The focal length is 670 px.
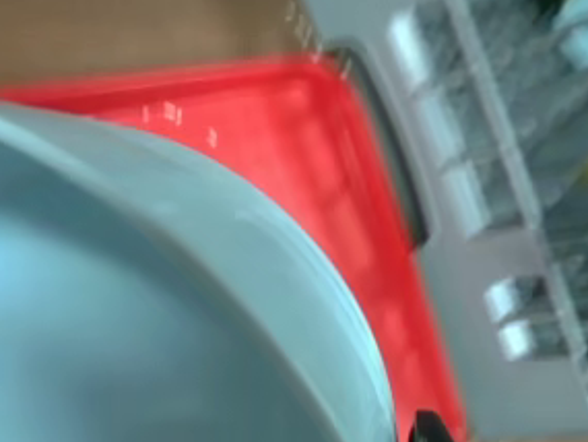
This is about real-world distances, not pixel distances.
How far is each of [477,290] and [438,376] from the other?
0.217ft

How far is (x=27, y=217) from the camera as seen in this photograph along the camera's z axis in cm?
12.0

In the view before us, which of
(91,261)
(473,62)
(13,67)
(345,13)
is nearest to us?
(91,261)

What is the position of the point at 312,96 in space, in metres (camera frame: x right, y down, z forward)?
(0.013, -0.080, 0.433)

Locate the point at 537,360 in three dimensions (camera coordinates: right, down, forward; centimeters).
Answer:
(16.5, 9.4, 43.5)

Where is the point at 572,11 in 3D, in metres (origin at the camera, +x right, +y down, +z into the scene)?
(0.272, -0.206, 0.618)

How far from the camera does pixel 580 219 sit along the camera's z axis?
0.596 metres

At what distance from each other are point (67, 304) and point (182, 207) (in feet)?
0.190

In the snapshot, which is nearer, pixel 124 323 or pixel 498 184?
pixel 124 323

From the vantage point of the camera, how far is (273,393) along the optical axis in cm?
11.9

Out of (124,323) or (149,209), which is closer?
(149,209)

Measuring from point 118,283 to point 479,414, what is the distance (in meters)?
0.415

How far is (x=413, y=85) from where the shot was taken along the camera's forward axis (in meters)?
0.423

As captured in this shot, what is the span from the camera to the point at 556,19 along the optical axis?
59.7 cm

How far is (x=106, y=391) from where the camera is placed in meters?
0.130

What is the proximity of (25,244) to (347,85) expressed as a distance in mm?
341

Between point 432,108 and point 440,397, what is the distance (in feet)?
0.652

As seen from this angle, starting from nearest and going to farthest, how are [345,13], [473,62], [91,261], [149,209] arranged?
[149,209] < [91,261] < [473,62] < [345,13]

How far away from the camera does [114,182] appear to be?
7.0 centimetres

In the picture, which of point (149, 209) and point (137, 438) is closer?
point (149, 209)

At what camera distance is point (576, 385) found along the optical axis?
425mm

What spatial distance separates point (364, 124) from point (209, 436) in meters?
0.340

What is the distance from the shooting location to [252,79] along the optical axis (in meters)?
0.390
